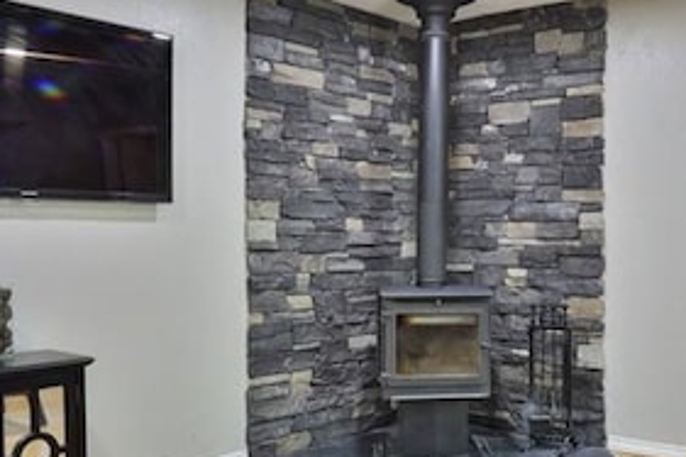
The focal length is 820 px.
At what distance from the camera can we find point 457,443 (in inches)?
159

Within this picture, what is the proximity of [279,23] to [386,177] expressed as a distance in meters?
1.03

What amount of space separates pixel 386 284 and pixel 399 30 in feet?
4.83

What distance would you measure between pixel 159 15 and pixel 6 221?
1108mm

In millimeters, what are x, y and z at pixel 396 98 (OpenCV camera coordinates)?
(325, -746, 4771)

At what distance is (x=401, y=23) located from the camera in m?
4.79

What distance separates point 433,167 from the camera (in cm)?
438

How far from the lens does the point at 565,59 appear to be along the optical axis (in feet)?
14.0

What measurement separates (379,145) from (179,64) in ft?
4.10

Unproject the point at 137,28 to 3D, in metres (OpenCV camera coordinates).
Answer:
(-0.84, -0.85, 3.72)

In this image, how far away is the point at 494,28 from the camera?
15.0 ft

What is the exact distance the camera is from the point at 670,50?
3.91 meters

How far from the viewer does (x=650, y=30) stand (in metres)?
3.98

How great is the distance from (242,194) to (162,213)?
1.41 ft

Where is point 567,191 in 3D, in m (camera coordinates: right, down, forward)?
(1.21, -0.20, 4.27)

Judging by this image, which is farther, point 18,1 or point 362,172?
point 362,172

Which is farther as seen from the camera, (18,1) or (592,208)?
(592,208)

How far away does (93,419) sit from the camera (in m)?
3.58

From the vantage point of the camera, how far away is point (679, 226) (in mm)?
3863

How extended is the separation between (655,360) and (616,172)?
3.25 ft
